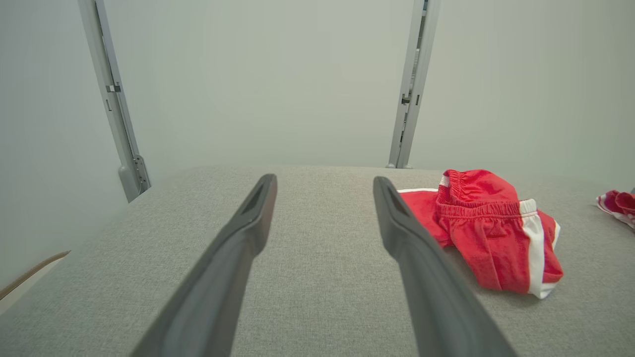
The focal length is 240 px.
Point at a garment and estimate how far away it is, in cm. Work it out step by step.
Position in the image: (488, 230)
Endpoints: (462, 256), (519, 199)
Size in the image = √((519 − 462)² + (256 − 199)²) = 81 px
Real size ≈ 8.8 cm
Distance from the camera = focal length × real size / size in the image = 240 × 8.8 / 81 = 26.1 cm
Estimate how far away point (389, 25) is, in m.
0.743
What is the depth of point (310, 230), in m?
0.342
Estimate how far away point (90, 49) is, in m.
0.674
